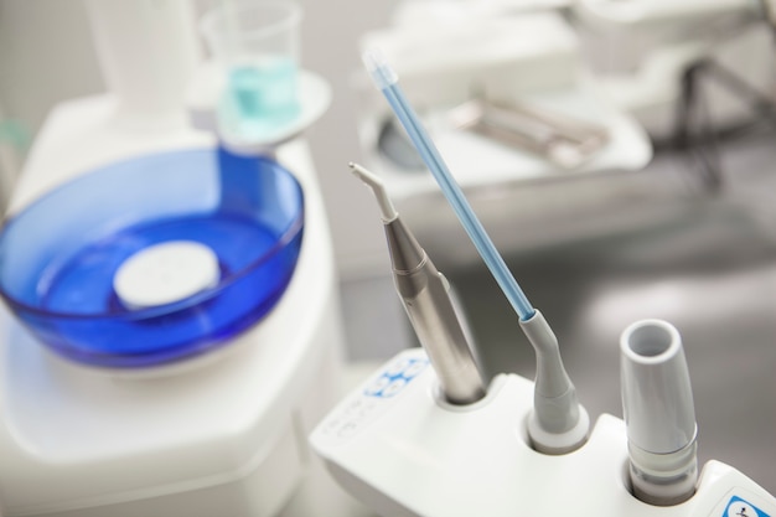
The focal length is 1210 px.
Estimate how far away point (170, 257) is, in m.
0.72
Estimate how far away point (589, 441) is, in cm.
57.3
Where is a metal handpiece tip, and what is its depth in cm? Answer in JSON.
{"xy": [377, 191], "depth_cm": 52.2}
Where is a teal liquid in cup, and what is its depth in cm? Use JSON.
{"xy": [260, 98], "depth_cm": 87.4}
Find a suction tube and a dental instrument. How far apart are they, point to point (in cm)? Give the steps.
Suction tube: at (657, 414), depth ≈ 50.9 cm
Dental instrument: at (553, 377), depth ≈ 55.4 cm
Difference in the image plane ≈ 3.9 cm
Depth difference = 55.4 - 50.9 = 4.5 cm
Distance = √(difference in the image plane² + depth difference²) = √(3.9² + 4.5²) = 6.0 cm
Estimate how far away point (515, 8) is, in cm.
110.1
